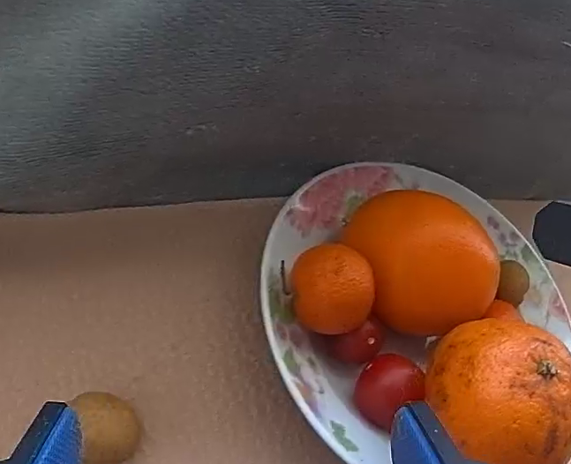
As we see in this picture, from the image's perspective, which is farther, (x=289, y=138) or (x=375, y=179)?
(x=375, y=179)

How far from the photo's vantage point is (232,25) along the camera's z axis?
157 millimetres

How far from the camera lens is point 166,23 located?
0.150 metres

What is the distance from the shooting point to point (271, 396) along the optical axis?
22.0 cm

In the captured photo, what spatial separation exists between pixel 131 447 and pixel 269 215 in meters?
0.136

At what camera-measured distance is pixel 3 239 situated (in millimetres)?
214

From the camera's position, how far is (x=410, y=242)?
0.728 ft

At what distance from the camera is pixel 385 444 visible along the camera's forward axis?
20.9cm

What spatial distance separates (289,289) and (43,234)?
0.363ft

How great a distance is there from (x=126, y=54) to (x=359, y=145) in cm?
13.0

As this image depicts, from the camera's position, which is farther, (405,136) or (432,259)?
(405,136)

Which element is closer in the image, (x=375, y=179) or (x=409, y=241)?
(x=409, y=241)

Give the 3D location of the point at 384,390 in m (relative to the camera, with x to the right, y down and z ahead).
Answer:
(0.041, 0.064, 0.213)

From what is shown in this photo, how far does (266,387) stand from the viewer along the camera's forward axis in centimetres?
22.2

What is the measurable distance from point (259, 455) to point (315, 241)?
3.96 inches

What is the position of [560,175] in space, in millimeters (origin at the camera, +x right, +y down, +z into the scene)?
(184, -40, 328)

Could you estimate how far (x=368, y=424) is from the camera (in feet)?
0.699

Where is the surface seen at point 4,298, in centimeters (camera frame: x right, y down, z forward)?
(-11.6, 2.7, 20.1)

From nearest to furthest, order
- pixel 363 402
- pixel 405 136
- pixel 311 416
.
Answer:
1. pixel 311 416
2. pixel 363 402
3. pixel 405 136

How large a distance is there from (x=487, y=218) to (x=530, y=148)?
5.0 cm

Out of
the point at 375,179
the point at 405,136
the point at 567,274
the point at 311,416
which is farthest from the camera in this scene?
the point at 567,274

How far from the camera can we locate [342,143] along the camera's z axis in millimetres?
245

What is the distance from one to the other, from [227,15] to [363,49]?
0.192 ft
